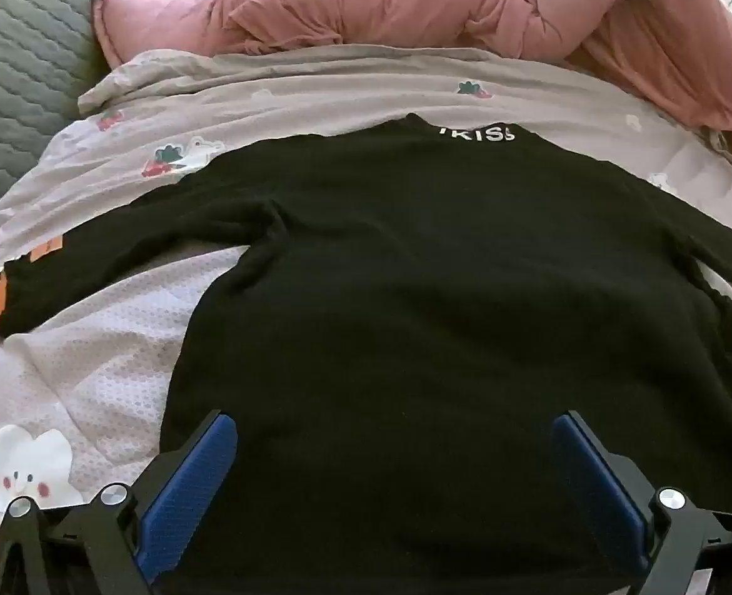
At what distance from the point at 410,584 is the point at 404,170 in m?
0.324

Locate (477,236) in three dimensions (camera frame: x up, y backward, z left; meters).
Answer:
(0.046, -0.281, -0.084)

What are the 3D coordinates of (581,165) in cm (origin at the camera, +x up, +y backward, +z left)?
(15.4, -37.3, -24.3)

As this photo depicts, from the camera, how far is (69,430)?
161 mm

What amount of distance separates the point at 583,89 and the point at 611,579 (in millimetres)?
701

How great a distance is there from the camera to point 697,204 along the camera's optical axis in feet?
1.157

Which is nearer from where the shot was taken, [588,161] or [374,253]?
[374,253]

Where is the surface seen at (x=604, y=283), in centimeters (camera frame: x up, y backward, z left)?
(1.1, -22.2, -15.8)

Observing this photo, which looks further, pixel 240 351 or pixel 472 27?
pixel 472 27

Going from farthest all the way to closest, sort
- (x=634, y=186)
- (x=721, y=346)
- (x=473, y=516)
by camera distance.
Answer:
1. (x=634, y=186)
2. (x=721, y=346)
3. (x=473, y=516)

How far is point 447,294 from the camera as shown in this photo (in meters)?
0.223

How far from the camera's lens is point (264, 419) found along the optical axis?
176 millimetres

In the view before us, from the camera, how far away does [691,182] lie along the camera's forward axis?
0.383m

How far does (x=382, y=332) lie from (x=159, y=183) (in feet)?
0.997

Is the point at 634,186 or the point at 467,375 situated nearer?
the point at 467,375

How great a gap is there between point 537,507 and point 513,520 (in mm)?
13

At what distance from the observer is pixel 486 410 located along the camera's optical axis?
0.595 ft

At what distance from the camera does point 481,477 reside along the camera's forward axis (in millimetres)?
158

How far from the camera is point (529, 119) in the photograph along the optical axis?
43.8cm

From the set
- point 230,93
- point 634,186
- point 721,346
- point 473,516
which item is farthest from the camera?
point 230,93

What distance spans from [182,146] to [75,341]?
29.3 cm

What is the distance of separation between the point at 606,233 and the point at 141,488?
36.4 cm

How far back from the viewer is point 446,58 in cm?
55.1
